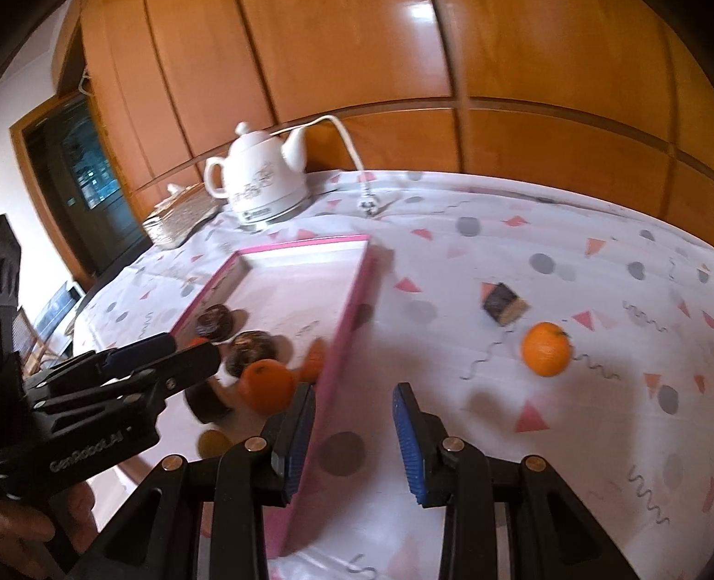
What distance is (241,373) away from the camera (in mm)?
205

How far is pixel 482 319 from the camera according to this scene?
0.230 metres

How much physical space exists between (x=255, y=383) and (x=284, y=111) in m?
0.561

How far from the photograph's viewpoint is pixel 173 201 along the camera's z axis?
552 millimetres

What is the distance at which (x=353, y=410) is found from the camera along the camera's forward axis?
183mm

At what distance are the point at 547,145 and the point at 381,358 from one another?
416 mm

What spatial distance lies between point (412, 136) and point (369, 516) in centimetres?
51.5

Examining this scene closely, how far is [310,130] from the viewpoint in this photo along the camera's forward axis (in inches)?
20.13

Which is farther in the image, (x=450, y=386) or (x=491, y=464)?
(x=450, y=386)

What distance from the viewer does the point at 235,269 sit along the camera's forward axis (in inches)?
13.93

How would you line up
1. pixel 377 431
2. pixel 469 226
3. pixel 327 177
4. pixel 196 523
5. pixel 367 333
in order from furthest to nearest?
pixel 327 177, pixel 469 226, pixel 367 333, pixel 377 431, pixel 196 523

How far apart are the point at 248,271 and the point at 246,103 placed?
0.453 m

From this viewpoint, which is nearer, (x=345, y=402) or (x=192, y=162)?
(x=345, y=402)

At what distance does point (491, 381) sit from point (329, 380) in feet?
0.387

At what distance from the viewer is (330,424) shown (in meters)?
0.178

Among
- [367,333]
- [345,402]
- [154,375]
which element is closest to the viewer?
[154,375]

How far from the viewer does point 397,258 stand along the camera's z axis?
0.317m

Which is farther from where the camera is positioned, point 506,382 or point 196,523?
point 506,382

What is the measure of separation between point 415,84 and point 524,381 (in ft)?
1.470

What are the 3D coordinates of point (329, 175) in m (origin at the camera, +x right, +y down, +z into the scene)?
(-0.054, -0.229, 0.531)

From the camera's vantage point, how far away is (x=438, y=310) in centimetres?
24.7

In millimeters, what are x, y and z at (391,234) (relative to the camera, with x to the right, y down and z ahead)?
(43, -69, 346)

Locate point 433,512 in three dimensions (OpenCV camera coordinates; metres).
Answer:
(0.044, 0.124, 0.120)
